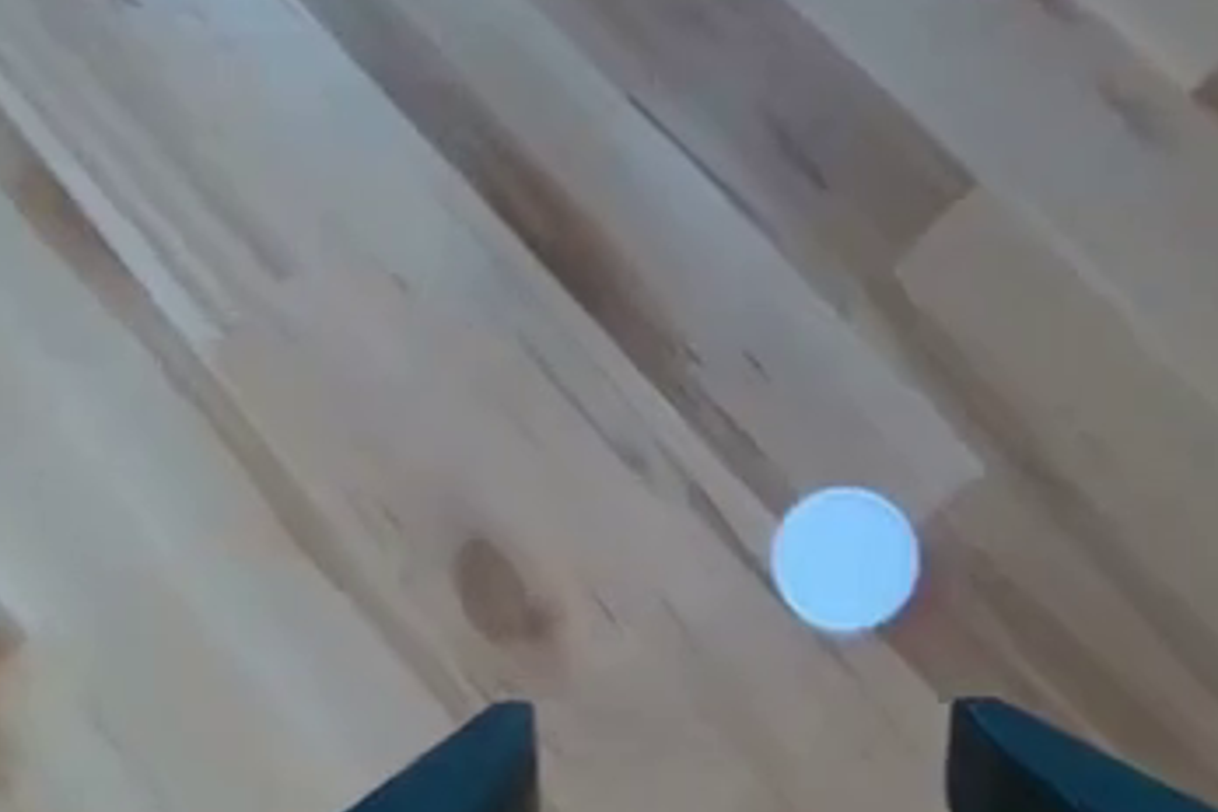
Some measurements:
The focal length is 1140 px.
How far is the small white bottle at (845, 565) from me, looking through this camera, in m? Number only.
0.206
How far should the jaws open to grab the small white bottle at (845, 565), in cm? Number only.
2.7
